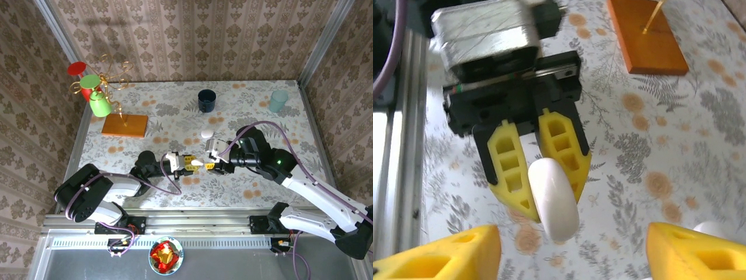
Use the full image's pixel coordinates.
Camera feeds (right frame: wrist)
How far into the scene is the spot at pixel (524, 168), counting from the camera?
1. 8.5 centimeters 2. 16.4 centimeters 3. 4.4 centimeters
2
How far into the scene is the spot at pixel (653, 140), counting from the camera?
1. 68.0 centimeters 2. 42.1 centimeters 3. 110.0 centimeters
2
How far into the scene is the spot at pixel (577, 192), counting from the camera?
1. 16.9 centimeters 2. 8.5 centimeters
1
